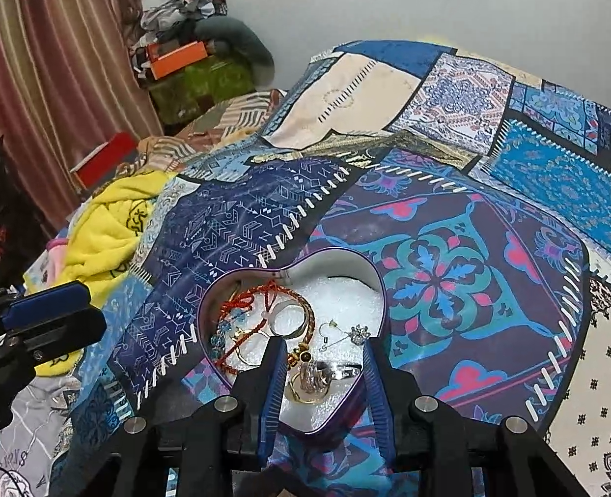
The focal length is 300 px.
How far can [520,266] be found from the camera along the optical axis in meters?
0.16

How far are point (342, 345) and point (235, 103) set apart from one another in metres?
1.09

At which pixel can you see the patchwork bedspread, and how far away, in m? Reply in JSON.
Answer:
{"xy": [478, 262], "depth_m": 0.166}

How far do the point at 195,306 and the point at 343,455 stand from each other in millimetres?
142

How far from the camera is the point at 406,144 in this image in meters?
0.32

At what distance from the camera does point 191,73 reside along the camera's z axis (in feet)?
4.07

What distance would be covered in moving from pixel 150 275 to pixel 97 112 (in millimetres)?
1688

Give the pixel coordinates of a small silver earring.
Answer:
[359, 334]

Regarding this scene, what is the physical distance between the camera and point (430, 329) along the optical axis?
154 mm

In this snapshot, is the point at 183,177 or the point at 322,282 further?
the point at 183,177

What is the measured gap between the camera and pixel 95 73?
3.957ft

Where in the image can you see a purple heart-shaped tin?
(331,431)

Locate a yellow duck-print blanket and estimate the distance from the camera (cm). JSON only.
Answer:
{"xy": [110, 222], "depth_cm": 42.5}

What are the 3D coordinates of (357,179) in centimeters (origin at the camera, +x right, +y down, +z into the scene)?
(4.3, -5.9, 24.9)

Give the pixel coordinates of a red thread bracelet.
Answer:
[266, 289]

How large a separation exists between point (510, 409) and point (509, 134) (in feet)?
1.45

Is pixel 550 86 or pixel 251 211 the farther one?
pixel 550 86

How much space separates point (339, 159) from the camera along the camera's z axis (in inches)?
10.71

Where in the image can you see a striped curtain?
(12, 70)

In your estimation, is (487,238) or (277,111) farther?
(277,111)

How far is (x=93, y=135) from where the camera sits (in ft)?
4.46

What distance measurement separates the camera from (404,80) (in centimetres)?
50.1

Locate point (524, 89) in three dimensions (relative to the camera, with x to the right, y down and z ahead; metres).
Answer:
(0.423, -0.327, 0.421)
